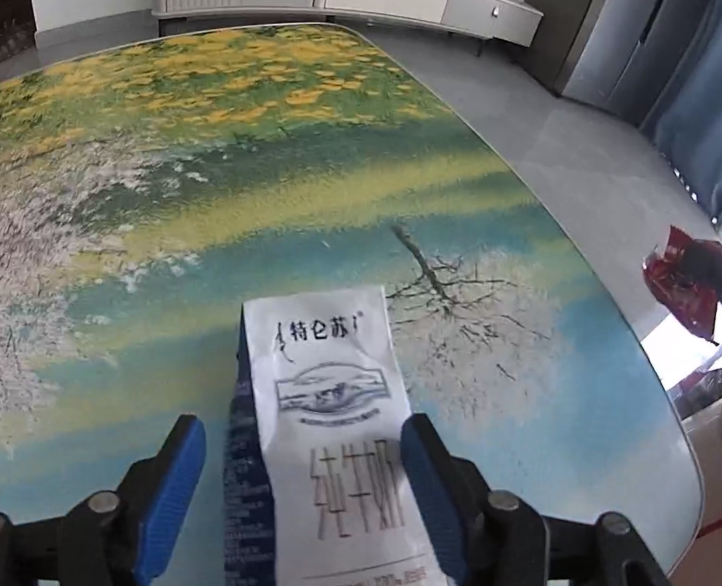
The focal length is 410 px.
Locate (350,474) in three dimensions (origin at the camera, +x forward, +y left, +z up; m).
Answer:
(0.115, 0.002, -0.055)

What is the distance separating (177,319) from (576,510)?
205mm

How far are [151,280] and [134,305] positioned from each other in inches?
0.60

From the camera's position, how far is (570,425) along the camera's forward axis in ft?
0.58

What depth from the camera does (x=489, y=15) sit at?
1.58 metres

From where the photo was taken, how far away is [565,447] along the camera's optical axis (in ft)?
0.56

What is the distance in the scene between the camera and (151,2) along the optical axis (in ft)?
4.18

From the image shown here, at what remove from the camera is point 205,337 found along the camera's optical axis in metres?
0.16

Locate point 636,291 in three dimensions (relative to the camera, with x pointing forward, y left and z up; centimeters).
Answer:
(102.7, -83.7, 1.7)

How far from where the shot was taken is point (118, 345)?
150 mm

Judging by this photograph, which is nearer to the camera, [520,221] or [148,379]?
[148,379]

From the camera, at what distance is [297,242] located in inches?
7.97

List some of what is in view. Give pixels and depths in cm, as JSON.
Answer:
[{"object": "table", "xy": [42, 265], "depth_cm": 16.1}, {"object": "white milk carton", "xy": [343, 465], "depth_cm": 11.7}]

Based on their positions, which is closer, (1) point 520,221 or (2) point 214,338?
(2) point 214,338

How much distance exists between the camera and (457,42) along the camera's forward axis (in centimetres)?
186.4

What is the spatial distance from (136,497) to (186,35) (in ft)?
1.44

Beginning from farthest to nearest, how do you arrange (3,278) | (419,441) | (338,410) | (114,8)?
(114,8) > (3,278) > (338,410) > (419,441)

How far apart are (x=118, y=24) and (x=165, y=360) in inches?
76.01
